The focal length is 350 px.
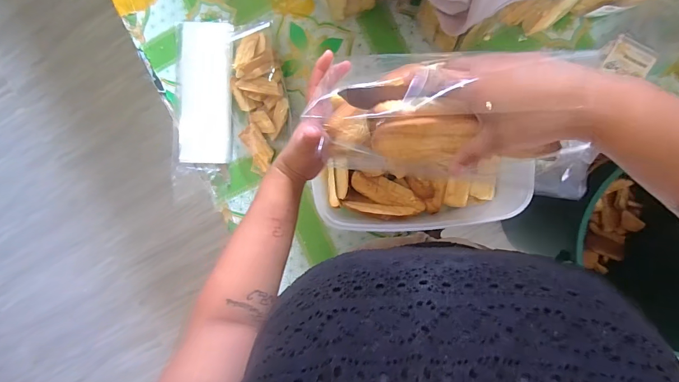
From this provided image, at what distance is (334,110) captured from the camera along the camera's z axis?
1.303ft

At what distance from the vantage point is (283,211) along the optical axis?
1.300 ft

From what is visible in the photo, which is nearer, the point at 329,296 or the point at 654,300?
the point at 329,296

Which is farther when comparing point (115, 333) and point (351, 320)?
point (115, 333)

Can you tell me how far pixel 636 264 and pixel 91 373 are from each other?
6.816 feet

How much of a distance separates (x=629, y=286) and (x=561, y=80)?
1.20m

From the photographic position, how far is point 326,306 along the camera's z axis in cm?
22.5

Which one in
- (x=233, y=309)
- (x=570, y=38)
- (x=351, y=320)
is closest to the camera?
(x=351, y=320)

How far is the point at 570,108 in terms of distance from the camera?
0.749ft

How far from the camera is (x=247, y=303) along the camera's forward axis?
354mm

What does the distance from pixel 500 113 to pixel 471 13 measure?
10.62 inches

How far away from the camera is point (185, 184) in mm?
673

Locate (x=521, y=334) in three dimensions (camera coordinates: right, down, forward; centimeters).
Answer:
(9.8, 7.7, 19.0)

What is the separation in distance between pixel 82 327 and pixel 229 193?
126.8 cm

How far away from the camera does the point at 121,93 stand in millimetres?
1321

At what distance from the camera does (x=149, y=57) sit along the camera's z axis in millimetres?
704

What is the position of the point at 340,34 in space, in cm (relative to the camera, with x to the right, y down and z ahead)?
(0.2, -29.7, 66.8)

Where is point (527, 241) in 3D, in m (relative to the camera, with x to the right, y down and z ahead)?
(0.623, 0.167, 1.173)

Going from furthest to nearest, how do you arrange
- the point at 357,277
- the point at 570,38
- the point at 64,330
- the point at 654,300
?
the point at 64,330 → the point at 654,300 → the point at 570,38 → the point at 357,277

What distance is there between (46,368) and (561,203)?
6.847 ft

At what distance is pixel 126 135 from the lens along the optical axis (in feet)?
4.37

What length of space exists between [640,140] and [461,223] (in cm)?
33.0

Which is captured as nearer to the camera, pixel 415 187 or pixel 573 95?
pixel 573 95
